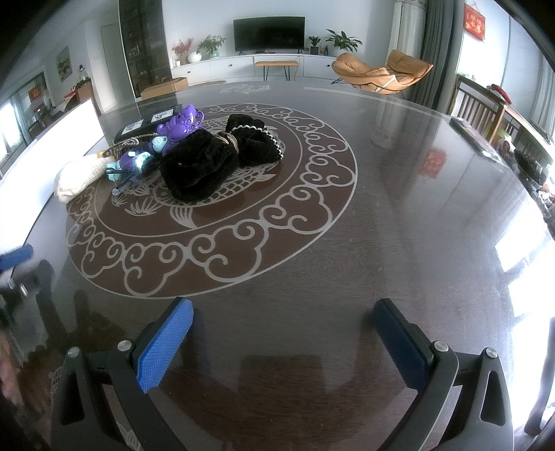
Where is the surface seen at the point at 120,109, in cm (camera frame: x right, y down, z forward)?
(-50.2, -40.2, 43.4)

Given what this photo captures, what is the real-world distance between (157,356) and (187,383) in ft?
0.119

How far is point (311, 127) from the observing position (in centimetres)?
23.8

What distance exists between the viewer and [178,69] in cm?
202.7

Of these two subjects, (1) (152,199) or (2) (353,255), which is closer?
(2) (353,255)

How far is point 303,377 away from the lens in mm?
89

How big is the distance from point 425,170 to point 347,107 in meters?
0.183

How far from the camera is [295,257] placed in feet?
0.427

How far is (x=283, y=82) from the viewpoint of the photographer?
0.398 metres

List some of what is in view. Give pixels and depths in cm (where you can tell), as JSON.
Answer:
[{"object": "cream knitted pouch", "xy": [78, 175]}, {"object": "black box", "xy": [146, 125], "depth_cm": 20.3}, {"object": "dark round table", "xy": [399, 226], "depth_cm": 14.5}, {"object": "tall white container wall", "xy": [52, 149]}, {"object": "black furry pouch", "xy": [208, 163], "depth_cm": 14.3}]

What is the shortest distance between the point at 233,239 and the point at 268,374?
0.283ft

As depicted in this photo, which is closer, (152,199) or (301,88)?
(152,199)

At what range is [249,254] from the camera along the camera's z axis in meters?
0.132

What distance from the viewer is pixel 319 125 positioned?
243 millimetres

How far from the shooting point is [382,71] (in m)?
1.135

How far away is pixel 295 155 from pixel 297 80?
105.47 inches

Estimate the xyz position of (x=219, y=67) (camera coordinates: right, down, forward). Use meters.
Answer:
(-0.801, -2.222, 2.028)

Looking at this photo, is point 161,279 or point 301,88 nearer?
point 161,279
